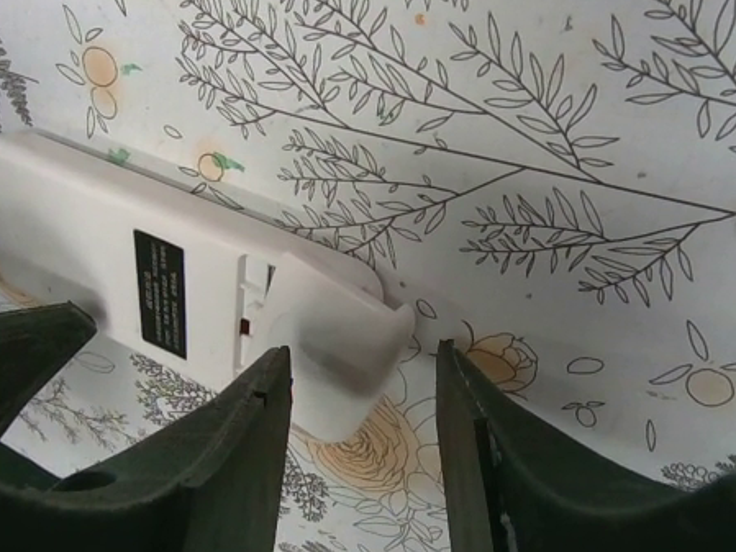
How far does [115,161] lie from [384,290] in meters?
0.091

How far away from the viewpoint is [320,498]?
0.691ft

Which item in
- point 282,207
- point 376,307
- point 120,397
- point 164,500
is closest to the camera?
point 164,500

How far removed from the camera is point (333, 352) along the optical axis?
0.156m

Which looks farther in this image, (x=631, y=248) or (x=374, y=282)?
(x=374, y=282)

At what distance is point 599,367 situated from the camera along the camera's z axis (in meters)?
0.145

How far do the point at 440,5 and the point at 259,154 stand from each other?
0.060 m

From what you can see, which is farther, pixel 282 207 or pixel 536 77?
pixel 282 207

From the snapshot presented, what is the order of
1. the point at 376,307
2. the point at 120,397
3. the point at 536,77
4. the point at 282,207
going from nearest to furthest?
the point at 536,77
the point at 376,307
the point at 282,207
the point at 120,397

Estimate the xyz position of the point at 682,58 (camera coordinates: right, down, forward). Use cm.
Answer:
(5.5, -3.8, 11.2)

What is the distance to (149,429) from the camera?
0.242 metres

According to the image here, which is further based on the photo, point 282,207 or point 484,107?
point 282,207

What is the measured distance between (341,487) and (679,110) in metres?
0.146

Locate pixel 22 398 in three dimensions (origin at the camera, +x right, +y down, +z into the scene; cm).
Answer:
(-9.7, 3.4, 18.0)

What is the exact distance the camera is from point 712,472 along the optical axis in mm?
142

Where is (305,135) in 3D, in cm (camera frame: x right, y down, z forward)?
(-1.5, -3.4, 15.5)

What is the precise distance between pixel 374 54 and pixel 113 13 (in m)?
0.076

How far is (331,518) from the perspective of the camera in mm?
212

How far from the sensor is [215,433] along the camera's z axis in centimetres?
9.4

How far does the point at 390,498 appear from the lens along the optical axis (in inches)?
7.67

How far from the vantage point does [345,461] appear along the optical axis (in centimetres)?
19.7

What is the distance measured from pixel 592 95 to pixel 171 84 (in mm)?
106

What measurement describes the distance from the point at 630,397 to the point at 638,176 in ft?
0.167
